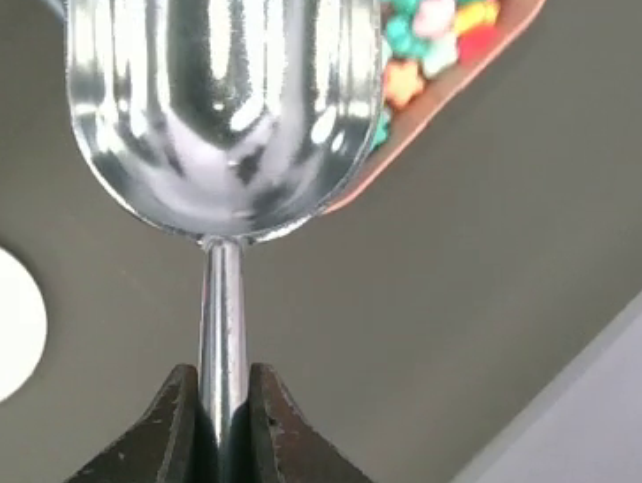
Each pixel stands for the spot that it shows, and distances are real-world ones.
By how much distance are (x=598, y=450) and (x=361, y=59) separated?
42.2 cm

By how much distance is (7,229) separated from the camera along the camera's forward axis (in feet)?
1.03

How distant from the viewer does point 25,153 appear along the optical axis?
12.20 inches

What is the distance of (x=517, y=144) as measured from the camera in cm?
41.3

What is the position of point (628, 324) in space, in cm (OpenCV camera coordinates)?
(20.5, 5.6, 48.3)

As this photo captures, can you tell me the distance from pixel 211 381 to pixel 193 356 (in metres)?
0.25

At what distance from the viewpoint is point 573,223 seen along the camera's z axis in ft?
1.45

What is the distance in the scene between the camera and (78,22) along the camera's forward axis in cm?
12.0

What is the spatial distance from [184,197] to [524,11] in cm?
28.1

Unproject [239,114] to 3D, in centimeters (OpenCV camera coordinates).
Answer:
(-1.4, -2.1, 11.8)

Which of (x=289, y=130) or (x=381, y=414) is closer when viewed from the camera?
(x=289, y=130)

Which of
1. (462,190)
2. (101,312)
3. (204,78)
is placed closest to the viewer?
(204,78)

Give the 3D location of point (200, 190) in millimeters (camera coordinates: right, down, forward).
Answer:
(-21, -9, 121)

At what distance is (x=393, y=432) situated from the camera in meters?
0.42

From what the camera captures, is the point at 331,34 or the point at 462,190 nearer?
the point at 331,34

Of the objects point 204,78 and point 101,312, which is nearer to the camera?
point 204,78

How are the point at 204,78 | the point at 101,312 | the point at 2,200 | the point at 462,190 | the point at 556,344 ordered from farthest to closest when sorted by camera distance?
the point at 556,344, the point at 462,190, the point at 101,312, the point at 2,200, the point at 204,78

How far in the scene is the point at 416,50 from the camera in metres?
0.35

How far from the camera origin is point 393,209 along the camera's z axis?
1.282ft

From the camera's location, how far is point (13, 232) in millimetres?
314

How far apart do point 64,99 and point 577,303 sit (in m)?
0.33

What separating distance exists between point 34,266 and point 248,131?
0.786 feet
